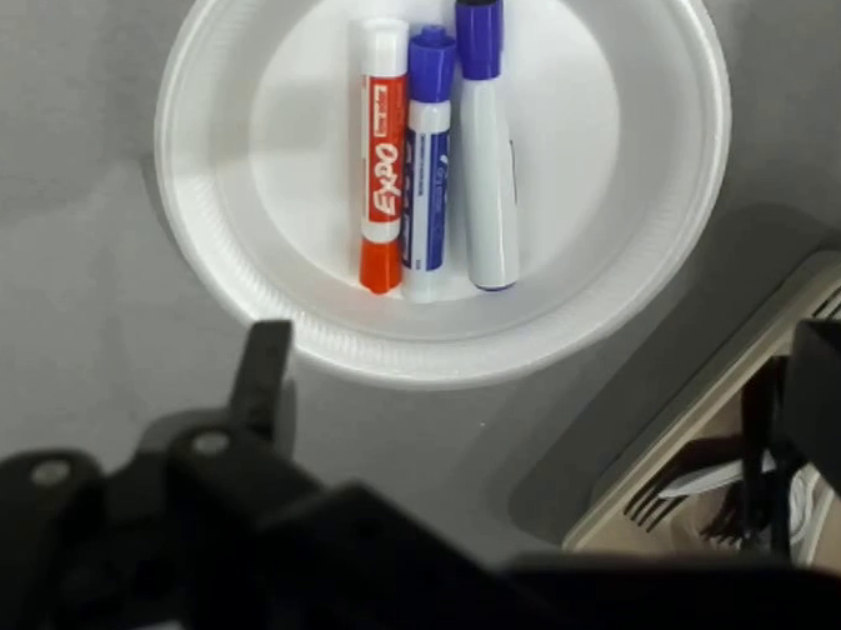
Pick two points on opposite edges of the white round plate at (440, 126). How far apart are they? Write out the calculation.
Real span ≈ 21.9 cm
Endpoints: (156, 126), (729, 126)
Span in the image = 729 − 156 = 573 px
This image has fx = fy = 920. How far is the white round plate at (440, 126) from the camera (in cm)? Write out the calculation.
Distance = focal length × real span / span in the image = 920 × 21.9 / 573 = 35.2 cm
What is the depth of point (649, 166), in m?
0.38
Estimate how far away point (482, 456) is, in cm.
47.6
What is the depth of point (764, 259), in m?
0.41
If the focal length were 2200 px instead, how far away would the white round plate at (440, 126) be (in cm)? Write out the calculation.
Distance = focal length × real span / span in the image = 2200 × 21.9 / 573 = 84.1 cm
